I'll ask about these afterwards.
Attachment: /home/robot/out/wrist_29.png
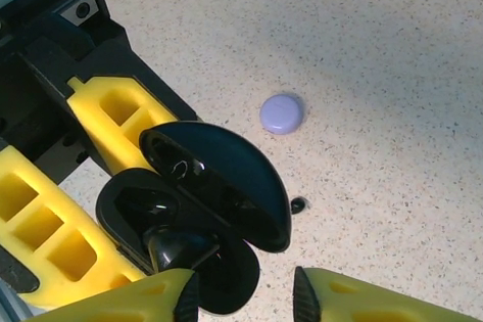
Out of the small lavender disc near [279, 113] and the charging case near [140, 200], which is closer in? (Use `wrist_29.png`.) charging case
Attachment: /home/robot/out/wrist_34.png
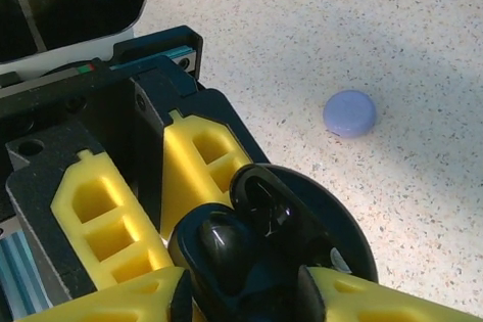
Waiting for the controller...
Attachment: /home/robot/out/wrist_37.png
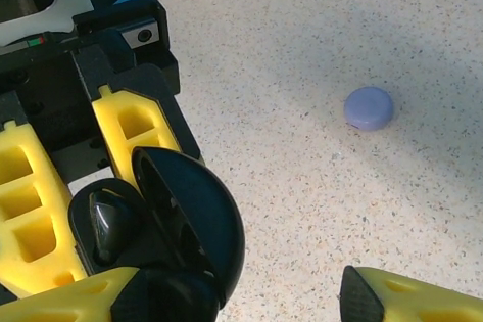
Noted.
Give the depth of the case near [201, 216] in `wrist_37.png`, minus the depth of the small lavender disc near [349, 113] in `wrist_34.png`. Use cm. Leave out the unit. -27.8
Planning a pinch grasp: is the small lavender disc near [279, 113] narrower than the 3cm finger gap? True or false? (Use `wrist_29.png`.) false
